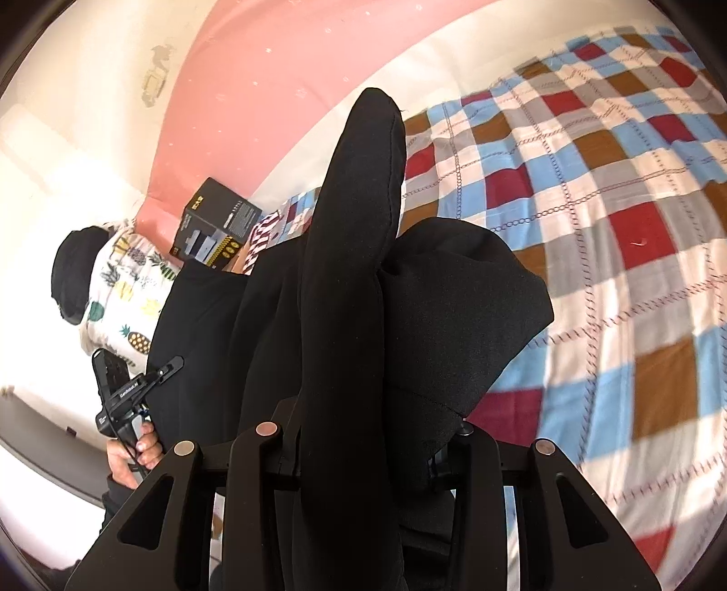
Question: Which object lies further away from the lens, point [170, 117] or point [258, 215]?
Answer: point [258, 215]

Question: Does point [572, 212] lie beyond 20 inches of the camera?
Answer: no

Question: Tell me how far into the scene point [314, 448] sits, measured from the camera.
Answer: 2.9 inches

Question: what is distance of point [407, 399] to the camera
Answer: 3.3 inches

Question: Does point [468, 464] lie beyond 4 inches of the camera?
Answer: no

